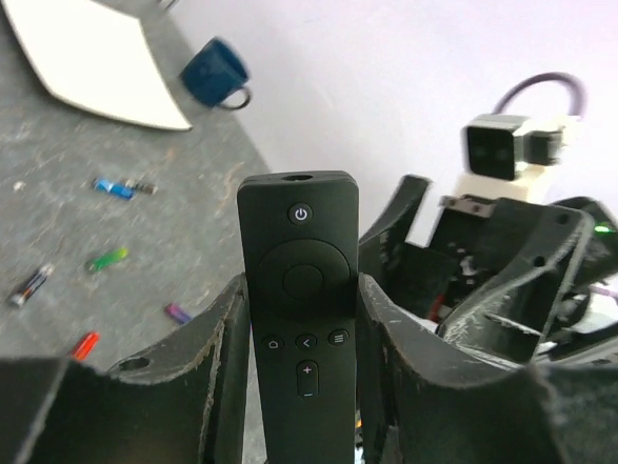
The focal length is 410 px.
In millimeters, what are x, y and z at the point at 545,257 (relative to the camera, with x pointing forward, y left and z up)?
(234, -135, -14)

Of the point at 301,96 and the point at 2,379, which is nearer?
the point at 2,379

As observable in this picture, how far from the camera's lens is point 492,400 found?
38mm

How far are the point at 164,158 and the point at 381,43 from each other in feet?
1.479

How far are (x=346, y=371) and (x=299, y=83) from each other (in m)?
0.734

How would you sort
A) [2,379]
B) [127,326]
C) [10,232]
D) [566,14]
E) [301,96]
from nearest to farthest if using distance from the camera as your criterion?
1. [2,379]
2. [10,232]
3. [127,326]
4. [566,14]
5. [301,96]

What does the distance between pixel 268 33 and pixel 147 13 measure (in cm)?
22.2

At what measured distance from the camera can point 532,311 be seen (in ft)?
0.797

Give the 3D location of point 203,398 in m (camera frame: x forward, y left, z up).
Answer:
(0.071, 0.018, -0.029)

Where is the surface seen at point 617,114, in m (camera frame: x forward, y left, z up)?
(0.666, -0.505, 0.193)

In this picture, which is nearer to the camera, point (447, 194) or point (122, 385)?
point (122, 385)

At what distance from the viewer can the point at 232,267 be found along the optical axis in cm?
55.3

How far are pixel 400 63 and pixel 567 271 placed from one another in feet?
1.980

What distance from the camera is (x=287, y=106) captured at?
2.695 feet

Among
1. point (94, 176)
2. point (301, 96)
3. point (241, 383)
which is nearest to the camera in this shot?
point (241, 383)

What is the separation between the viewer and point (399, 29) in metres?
0.732

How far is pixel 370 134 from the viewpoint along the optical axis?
790mm

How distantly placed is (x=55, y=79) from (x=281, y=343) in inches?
17.34

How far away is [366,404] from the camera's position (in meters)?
0.100

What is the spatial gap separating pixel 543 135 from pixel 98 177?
1.372 ft

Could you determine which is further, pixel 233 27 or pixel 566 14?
pixel 233 27

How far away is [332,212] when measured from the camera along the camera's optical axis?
0.443 feet

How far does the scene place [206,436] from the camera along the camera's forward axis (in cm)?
7.4
